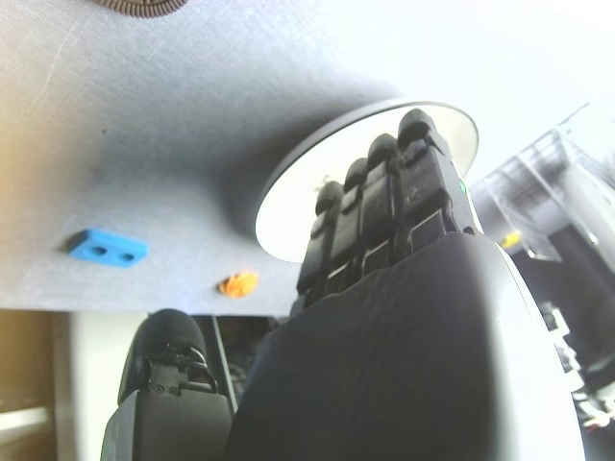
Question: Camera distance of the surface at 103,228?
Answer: About 20.8 centimetres

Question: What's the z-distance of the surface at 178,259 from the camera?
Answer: About 27.7 centimetres

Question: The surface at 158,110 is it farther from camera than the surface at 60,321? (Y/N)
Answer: N

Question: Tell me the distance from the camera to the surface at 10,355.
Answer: About 54.8 centimetres

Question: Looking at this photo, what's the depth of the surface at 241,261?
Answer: About 32.4 centimetres

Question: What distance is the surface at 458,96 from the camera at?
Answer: About 23.9 centimetres

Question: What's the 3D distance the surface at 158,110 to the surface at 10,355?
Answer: About 67.8 centimetres

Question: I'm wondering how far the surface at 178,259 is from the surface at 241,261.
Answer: About 6.3 centimetres

